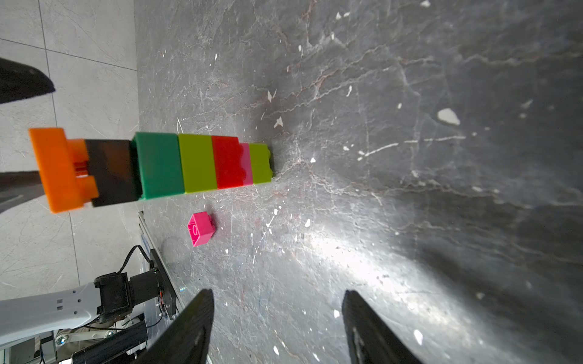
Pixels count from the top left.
Q1. If the photo were rotated a quarter turn clockwise, would the small square magenta plastic brick near (x=201, y=229) end up nearer the top or bottom?
A1. top

Q2. Seen from the wrist camera, if a straight sideways move brings the gripper against the green block near (x=156, y=146), which side of the green block near (x=156, y=146), right or left, stays untouched?
A2. left

